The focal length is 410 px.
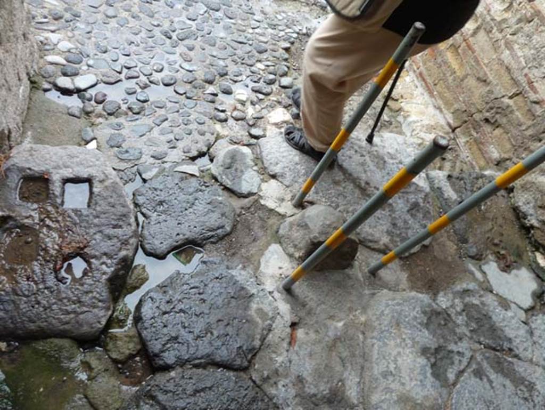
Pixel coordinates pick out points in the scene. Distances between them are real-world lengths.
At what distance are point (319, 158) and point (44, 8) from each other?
190cm

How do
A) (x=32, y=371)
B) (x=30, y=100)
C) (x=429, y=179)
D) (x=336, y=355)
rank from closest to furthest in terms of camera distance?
1. (x=32, y=371)
2. (x=336, y=355)
3. (x=30, y=100)
4. (x=429, y=179)

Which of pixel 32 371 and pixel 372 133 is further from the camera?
pixel 372 133

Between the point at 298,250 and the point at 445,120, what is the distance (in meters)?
1.66

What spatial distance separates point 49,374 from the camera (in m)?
1.38

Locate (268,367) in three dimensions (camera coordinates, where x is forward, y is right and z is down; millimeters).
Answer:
(1534, -15, 613)

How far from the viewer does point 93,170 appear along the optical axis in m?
1.78

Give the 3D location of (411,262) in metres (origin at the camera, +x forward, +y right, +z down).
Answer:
(2.04, 0.70, 0.29)

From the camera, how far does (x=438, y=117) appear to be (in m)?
2.84

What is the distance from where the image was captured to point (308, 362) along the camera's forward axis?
157 centimetres

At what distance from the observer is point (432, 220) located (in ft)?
7.29

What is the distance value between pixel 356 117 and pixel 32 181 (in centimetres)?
135

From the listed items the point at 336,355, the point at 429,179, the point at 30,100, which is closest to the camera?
the point at 336,355

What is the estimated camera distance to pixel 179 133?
2.18 meters

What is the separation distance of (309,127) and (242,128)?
1.36ft

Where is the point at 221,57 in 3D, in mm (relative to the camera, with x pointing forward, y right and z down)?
(2662, -336, -962)

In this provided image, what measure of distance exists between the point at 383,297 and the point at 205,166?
1081 millimetres

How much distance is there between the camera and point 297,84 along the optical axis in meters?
2.71

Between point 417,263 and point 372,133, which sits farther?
point 372,133

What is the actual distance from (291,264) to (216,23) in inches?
76.4

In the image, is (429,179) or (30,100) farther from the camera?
(429,179)

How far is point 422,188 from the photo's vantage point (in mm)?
2330

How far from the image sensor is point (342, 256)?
1804mm
